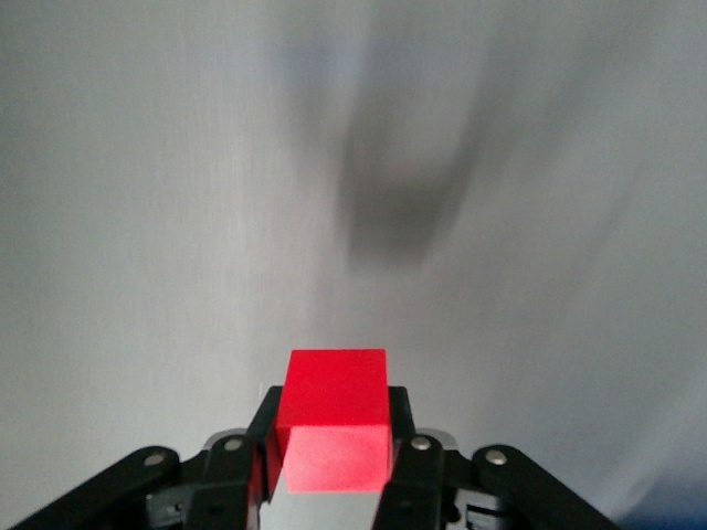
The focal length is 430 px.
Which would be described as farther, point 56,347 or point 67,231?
point 56,347

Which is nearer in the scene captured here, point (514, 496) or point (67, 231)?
point (514, 496)

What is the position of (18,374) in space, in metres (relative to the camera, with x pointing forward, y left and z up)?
(0.231, 0.184, -0.059)

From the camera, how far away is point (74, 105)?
0.164 m

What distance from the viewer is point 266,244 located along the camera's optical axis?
19.7cm

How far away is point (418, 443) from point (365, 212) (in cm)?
10.5

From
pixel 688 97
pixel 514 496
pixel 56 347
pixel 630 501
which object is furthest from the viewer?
pixel 630 501

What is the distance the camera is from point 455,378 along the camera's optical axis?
24.3cm

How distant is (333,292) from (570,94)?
0.133m

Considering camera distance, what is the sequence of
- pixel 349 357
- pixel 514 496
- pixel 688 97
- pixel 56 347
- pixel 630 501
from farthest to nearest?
1. pixel 630 501
2. pixel 56 347
3. pixel 688 97
4. pixel 349 357
5. pixel 514 496

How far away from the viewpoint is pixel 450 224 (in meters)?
0.195

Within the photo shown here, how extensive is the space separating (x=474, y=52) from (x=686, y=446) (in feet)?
0.957

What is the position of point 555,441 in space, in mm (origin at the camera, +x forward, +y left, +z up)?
(274, -128, -113)

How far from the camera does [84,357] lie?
227 mm

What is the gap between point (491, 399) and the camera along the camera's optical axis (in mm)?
252

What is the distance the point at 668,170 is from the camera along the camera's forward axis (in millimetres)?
186

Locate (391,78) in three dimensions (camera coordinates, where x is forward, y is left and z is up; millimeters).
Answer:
(163, -14, 72)

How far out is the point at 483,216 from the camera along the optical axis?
0.636 feet

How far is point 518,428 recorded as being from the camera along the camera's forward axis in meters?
0.267

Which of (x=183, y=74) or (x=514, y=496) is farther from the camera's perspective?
(x=183, y=74)

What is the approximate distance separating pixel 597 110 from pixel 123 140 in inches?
7.57

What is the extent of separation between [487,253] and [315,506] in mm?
222

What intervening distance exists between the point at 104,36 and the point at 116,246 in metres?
0.087
